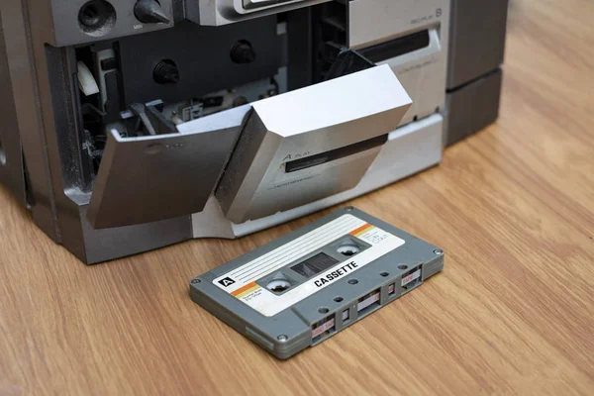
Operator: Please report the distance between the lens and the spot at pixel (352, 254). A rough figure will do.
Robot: 64 centimetres.
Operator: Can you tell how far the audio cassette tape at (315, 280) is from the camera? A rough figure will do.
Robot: 62 centimetres.
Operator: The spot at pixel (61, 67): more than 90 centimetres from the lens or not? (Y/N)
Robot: N.
